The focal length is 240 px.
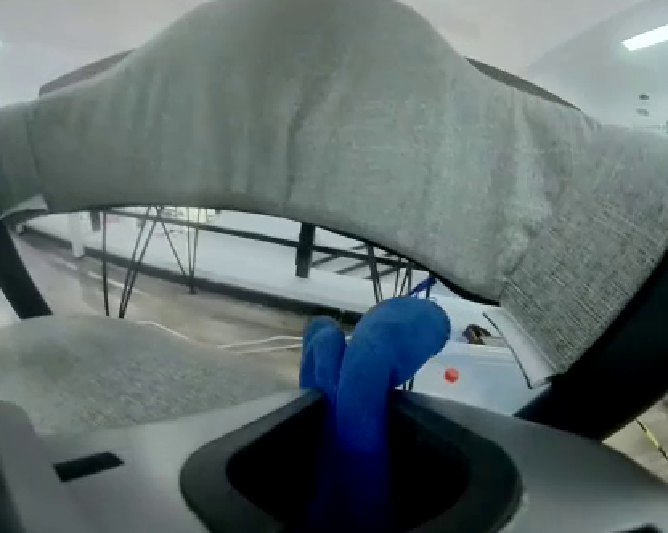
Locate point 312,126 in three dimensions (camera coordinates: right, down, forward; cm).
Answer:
(-2.0, -12.3, 19.7)

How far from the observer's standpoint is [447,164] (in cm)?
14.1

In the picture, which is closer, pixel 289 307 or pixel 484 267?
pixel 484 267

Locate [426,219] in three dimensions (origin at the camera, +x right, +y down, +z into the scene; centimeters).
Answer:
(6.2, -3.2, 15.5)

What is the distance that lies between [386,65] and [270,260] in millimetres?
1063

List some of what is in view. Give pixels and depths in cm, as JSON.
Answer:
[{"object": "backrest", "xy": [317, 132], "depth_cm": 19.7}]

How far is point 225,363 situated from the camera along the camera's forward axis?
0.175 meters

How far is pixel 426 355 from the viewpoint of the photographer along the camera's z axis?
109 millimetres

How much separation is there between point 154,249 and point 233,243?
1.422ft

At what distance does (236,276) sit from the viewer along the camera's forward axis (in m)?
1.017

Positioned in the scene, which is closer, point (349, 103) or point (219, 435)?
point (219, 435)

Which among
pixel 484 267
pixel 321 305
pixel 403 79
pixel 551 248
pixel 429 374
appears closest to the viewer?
pixel 551 248

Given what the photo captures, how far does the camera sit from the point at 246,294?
98.9cm

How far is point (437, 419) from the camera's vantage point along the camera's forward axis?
0.069 meters

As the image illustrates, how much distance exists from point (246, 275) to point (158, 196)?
851 mm

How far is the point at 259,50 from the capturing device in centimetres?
18.7

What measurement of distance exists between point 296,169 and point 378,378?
0.606ft

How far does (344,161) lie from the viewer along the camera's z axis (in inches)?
7.52
